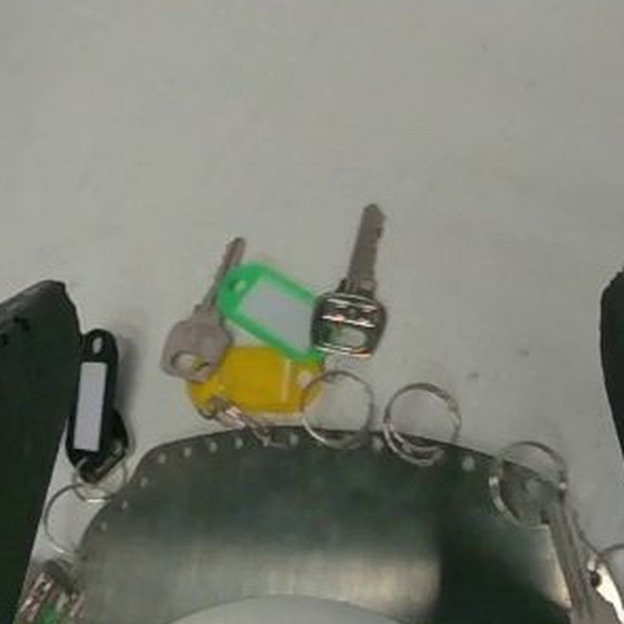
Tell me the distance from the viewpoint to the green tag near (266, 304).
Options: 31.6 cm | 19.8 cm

31.6 cm

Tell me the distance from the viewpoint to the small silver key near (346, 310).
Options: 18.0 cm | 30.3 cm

30.3 cm

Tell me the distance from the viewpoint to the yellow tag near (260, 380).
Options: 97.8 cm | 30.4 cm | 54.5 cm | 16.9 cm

30.4 cm

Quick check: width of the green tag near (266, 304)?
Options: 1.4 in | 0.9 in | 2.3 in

0.9 in

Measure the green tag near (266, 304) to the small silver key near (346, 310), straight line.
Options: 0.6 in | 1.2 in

1.2 in

